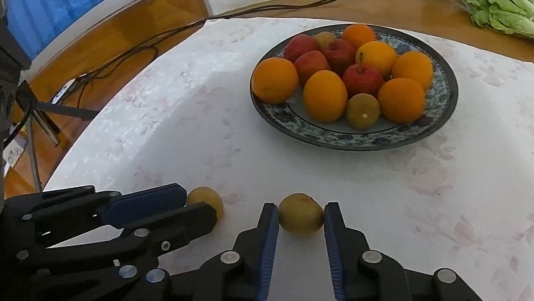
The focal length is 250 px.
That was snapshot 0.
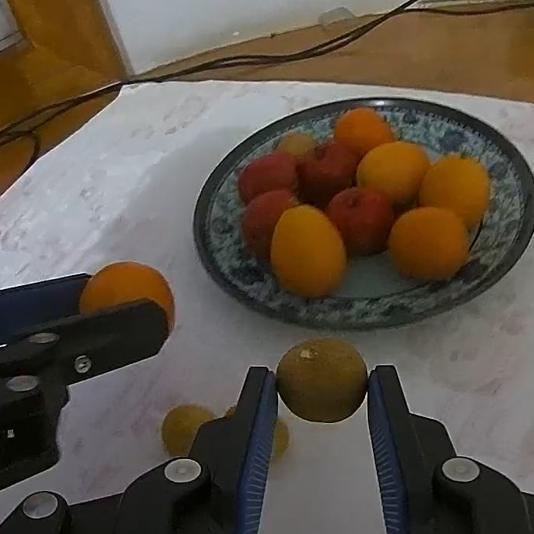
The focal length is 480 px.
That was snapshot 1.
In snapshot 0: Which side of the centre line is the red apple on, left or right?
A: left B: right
B
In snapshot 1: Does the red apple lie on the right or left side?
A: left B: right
B
